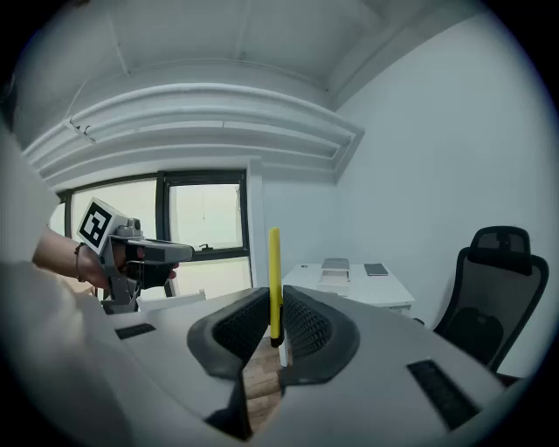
Could you estimate how much farther the surface at [236, 281] is from the camera than the yellow utility knife at pixel [274, 271]? (Unit: cm) A rough figure will do. Say it as you would aloud. One hundred thirty-two centimetres
how far apart the yellow utility knife at pixel [274, 271] and the surface at [200, 175]
(Unit: cm) A rough figure will do. Say it as you would aloud. One hundred forty-seven centimetres
Guess how far the surface at [234, 243] is from the lens. (Unit: cm) A rough figure will do. Say it as you would aloud. One hundred forty-two centimetres
If I'm looking through this camera, how far away is the surface at [248, 214]? (Unit: cm) A rough figure will do. Say it as you would aloud. One hundred twenty-nine centimetres
How far apart are the surface at [234, 243] and the surface at [284, 213] in real space, point to point? (Unit: cm) A rough figure will do. Say it as you would aloud. Sixty-five centimetres
how far is it the surface at [311, 144] to the surface at [210, 285]
(Unit: cm) A rough figure will do. Say it as you would aloud. One hundred ninety-seven centimetres
